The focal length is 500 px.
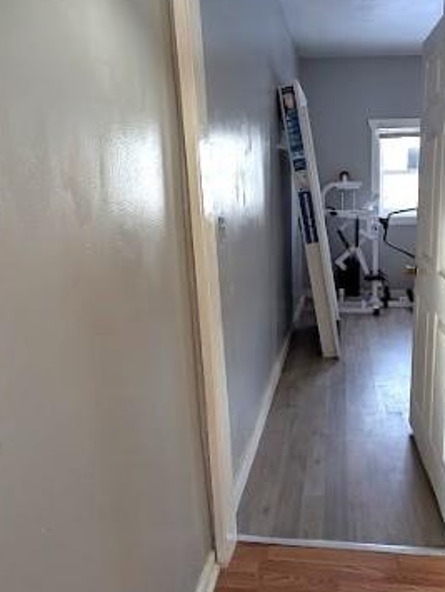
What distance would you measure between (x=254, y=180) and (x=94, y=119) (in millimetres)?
1941

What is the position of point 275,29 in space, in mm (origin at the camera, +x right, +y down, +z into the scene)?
(410, -1903, 3544)

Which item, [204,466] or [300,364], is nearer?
[204,466]

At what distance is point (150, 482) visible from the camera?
53.4 inches

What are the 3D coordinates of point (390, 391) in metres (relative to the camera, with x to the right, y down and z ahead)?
(1.15, 0.64, 3.20)

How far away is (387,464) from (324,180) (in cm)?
362

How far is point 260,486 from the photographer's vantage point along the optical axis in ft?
7.80

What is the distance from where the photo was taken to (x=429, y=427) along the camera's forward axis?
2169 mm

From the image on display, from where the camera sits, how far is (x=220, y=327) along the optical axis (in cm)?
179

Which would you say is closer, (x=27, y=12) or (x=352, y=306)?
(x=27, y=12)

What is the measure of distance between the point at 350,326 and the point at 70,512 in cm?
389

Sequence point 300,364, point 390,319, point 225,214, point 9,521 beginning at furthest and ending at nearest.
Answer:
point 390,319 → point 300,364 → point 225,214 → point 9,521

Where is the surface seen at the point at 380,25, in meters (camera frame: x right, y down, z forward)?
(1.31, -2.20, 3.89)

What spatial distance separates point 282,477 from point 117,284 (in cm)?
163

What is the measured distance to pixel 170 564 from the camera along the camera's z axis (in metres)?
1.49

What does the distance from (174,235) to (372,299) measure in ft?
12.5

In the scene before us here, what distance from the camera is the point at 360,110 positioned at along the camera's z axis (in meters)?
5.11

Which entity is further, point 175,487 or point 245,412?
point 245,412

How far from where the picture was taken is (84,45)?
1.05 metres

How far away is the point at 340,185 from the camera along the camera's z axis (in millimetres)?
4881

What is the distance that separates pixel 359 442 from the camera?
2623 millimetres

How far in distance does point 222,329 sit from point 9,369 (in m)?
1.13

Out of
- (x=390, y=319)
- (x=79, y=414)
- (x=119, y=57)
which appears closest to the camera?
(x=79, y=414)
